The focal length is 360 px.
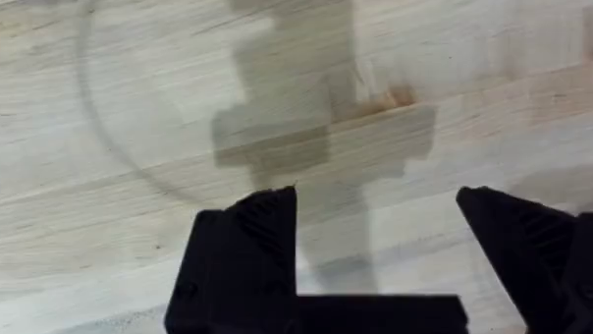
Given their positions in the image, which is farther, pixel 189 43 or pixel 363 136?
pixel 363 136

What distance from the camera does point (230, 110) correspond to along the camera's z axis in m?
0.289

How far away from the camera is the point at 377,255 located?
358mm

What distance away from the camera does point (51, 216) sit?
30.4cm

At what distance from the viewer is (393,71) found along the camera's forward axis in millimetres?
293

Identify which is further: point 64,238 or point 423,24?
point 64,238

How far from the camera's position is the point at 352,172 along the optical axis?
0.321 meters

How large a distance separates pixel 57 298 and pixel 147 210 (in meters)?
0.128

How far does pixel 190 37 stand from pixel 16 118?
5.80 inches

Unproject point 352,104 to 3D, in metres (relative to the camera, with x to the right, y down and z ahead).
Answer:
(0.047, -0.052, 0.299)

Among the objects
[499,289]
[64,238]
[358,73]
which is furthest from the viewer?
[499,289]

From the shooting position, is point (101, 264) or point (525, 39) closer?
point (525, 39)

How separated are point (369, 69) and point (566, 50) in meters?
0.171

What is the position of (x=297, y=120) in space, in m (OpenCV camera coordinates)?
(0.001, -0.039, 0.298)

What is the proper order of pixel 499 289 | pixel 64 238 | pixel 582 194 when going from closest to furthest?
pixel 64 238, pixel 582 194, pixel 499 289

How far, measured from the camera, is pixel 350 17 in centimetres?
27.4

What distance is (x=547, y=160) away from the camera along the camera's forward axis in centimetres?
34.1

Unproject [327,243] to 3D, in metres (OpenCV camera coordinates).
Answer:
(0.030, 0.074, 0.345)

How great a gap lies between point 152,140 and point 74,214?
97 mm

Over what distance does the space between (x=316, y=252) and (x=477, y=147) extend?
179 millimetres

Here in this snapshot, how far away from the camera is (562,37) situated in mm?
299

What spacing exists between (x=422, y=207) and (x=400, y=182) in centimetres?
3.8

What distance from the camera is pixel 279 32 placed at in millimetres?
272
